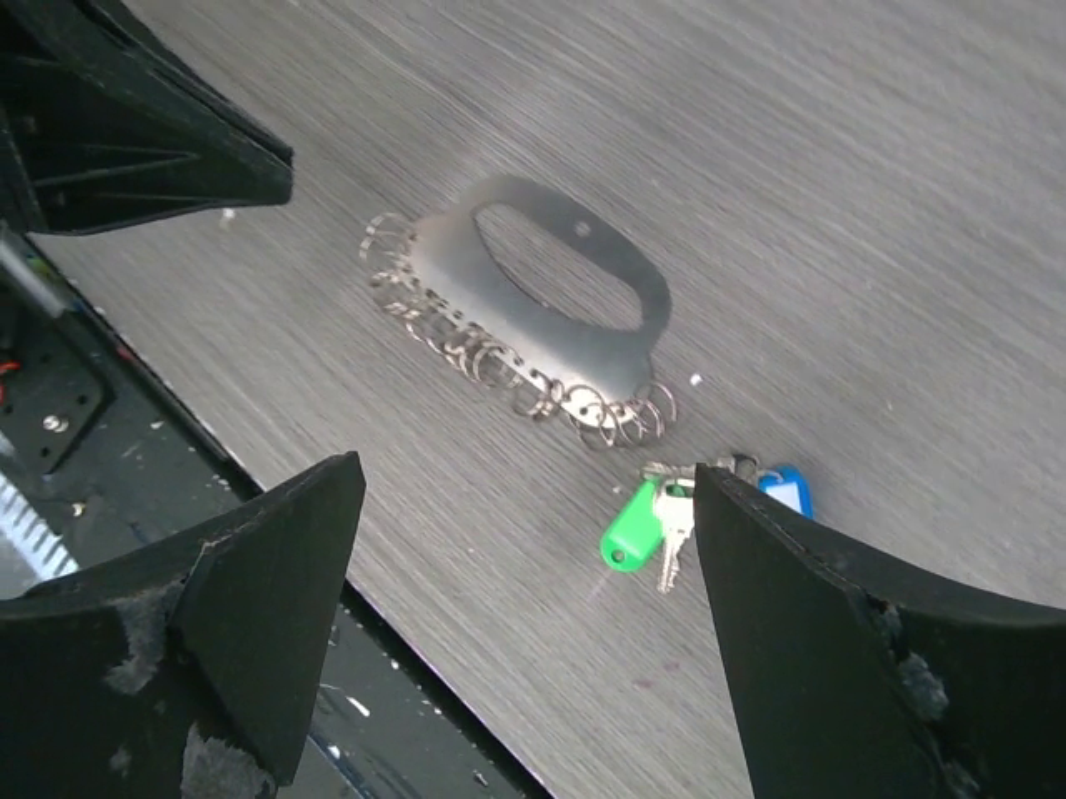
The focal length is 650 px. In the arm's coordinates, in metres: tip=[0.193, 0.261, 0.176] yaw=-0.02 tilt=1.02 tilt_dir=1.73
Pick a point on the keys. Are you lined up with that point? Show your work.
Keys: pixel (663, 515)
Where the gripper would land, going straight down: (624, 477)
Gap right in the picture ≈ 0.017 m
Gap up in the picture ≈ -0.017 m
Picture right, in the arm's axes = (cos(yaw), sin(yaw)) = (cos(-0.02), sin(-0.02)) = (1.000, -0.020)
Picture up, in the arm's axes = (-sin(yaw), cos(yaw)) = (0.020, 1.000)
Move = gap right × picture right + gap up × picture up = 0.017 × (1.000, -0.020) + (-0.017) × (0.020, 1.000) = (0.017, -0.017) m
New position = tip + move = (0.193, 0.261) + (0.017, -0.017) = (0.210, 0.244) m
Length of the move = √(0.017² + (-0.017)²) = 0.024 m
Lined up (within 0.02 m)? 0.024 ≥ 0.02, so no
